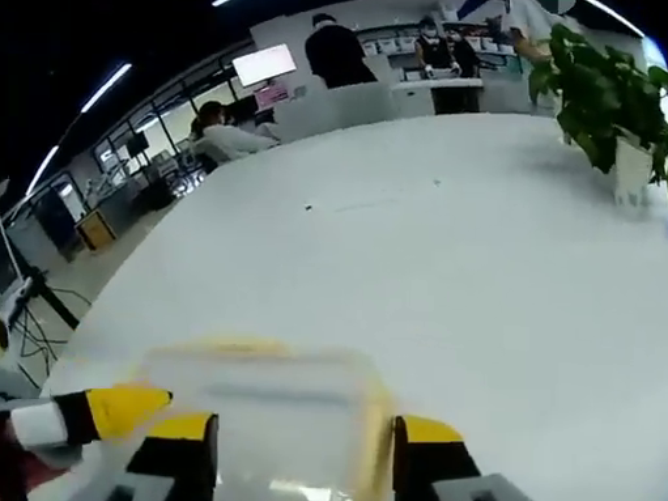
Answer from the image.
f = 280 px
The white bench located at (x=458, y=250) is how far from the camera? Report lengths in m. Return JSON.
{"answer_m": 0.277}

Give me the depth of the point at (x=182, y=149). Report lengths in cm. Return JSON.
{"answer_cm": 420.8}

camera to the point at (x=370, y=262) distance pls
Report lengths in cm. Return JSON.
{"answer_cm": 29.6}

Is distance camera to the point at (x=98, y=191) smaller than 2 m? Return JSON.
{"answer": false}

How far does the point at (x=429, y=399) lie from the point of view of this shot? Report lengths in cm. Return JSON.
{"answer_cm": 16.2}

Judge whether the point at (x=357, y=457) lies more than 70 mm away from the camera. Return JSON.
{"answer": true}

